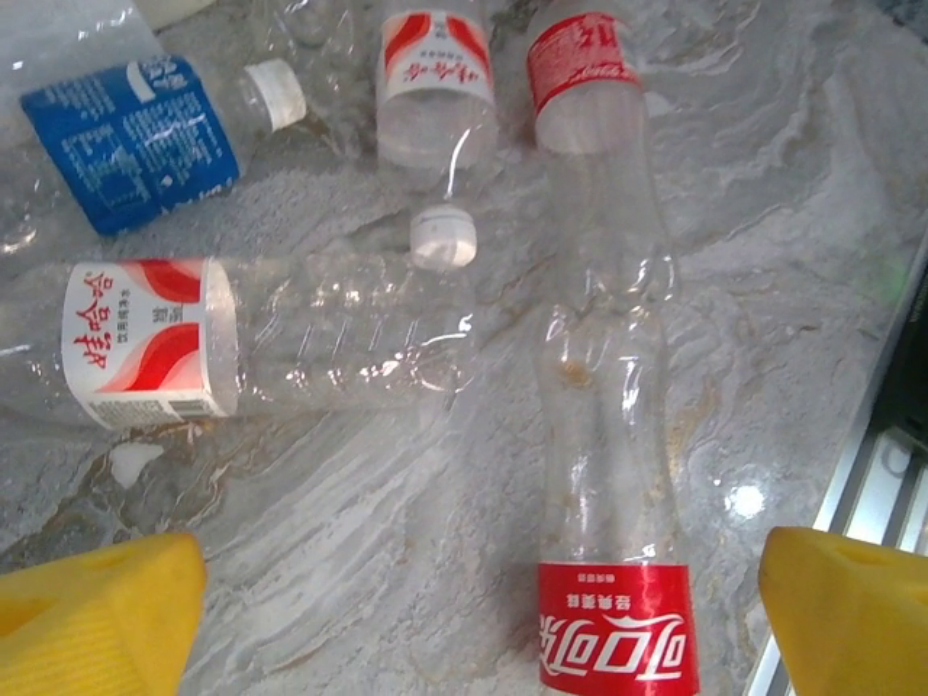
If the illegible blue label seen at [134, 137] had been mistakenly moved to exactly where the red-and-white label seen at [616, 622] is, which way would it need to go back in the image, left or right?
Left
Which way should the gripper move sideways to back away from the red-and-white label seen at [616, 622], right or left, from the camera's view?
Left
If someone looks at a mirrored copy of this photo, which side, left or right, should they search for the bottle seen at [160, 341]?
Right
